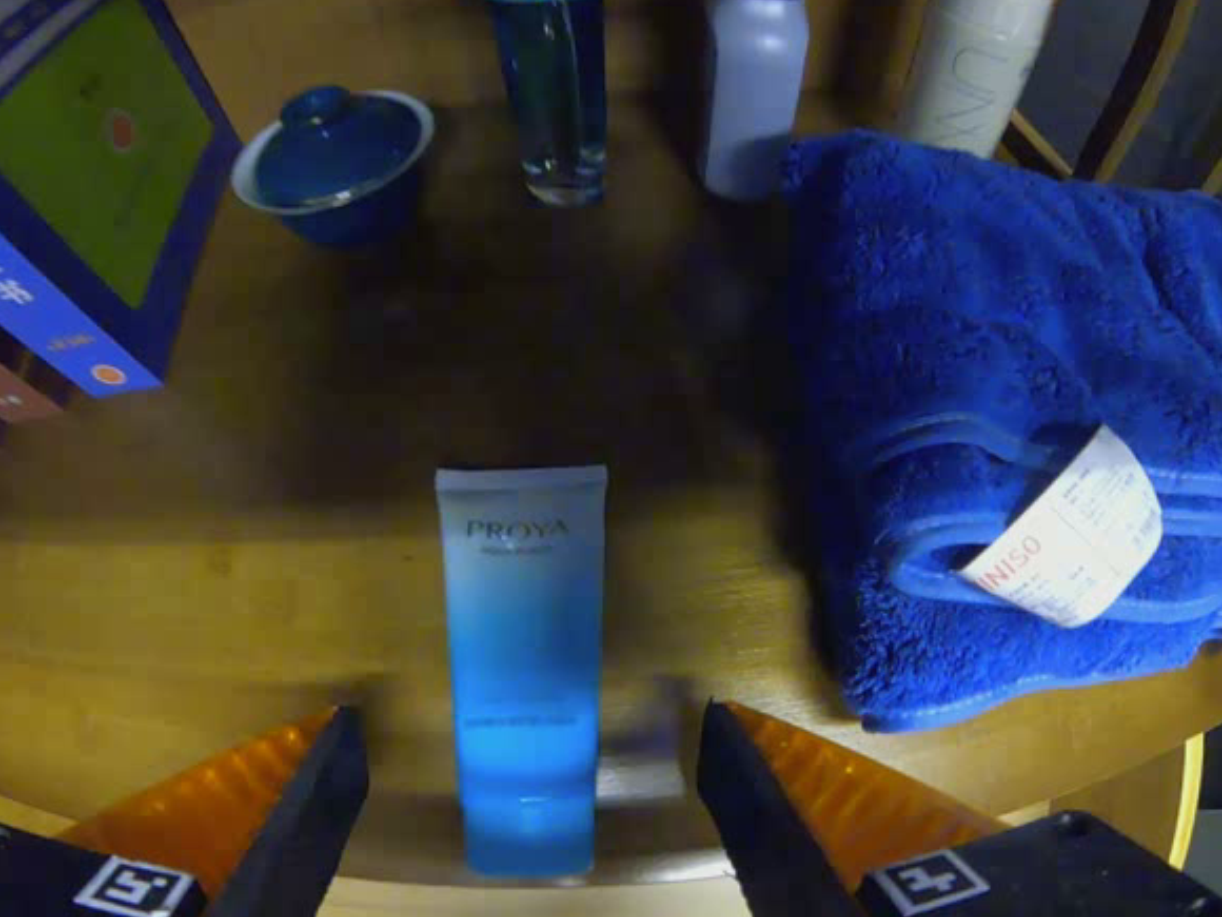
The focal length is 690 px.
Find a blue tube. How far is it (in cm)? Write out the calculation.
Location: (523, 515)
Edge pixels: (451, 671), (599, 671)
Size in the image = 599 - 451 = 148 px
True size ~ 3.6 cm
Depth = focal length * true size / size in the image = 690 * 3.6 / 148 = 16.8 cm
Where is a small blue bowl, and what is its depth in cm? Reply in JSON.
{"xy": [325, 171], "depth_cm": 21.5}
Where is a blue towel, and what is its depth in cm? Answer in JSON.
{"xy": [1029, 308], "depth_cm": 11.2}
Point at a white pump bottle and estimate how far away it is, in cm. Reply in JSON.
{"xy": [972, 55], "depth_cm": 15.5}
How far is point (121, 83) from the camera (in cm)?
19.5
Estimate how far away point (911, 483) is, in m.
0.110
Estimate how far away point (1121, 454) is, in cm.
9.9
